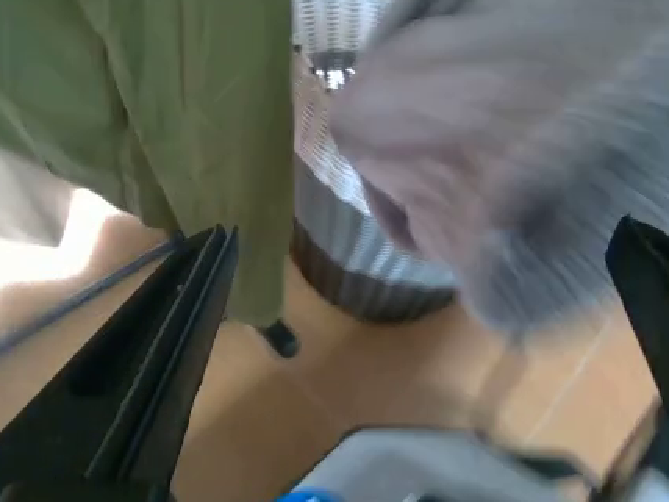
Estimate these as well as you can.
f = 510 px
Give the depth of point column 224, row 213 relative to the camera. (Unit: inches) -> Close to 14.4 in.
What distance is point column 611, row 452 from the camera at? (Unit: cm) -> It's about 91.5 cm away.
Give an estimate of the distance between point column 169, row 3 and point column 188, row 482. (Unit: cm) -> Roughly 68.2 cm.
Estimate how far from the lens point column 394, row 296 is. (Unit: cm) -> I'd estimate 82.0 cm.
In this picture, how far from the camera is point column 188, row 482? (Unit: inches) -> Roughly 29.0 in.
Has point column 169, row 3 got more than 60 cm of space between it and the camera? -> no
